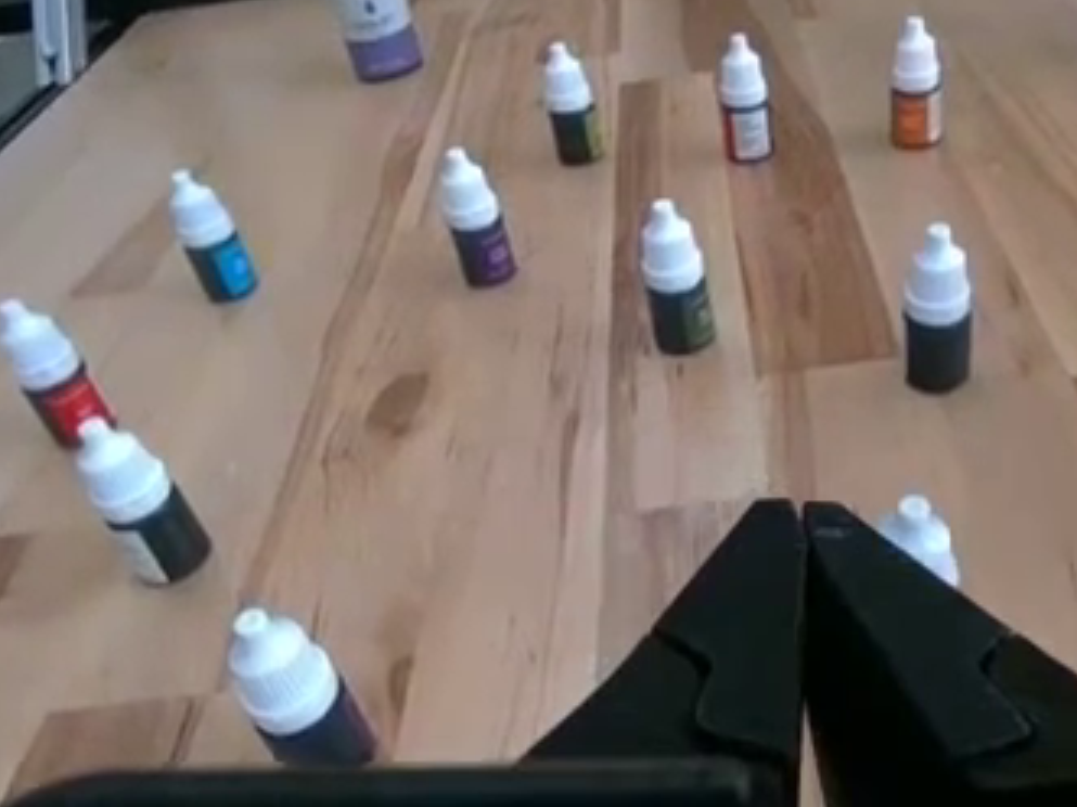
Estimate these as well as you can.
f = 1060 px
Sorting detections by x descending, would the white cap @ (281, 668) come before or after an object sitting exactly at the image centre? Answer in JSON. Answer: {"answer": "after"}
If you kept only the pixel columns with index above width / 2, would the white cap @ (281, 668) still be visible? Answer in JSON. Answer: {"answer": "no"}
